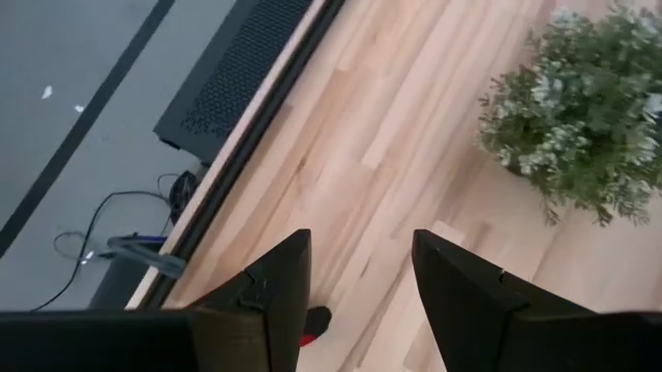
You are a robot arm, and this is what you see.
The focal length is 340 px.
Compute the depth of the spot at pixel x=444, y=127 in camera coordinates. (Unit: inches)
17.4 inches from the camera.
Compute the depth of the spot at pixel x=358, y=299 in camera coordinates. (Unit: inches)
16.2 inches from the camera.
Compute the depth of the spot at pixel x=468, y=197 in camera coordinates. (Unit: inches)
16.7 inches from the camera.
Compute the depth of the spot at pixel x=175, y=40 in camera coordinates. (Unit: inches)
56.3 inches from the camera.
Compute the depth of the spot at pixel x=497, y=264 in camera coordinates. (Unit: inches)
16.1 inches from the camera.
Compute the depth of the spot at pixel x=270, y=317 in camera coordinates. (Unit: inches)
2.5 inches from the camera.
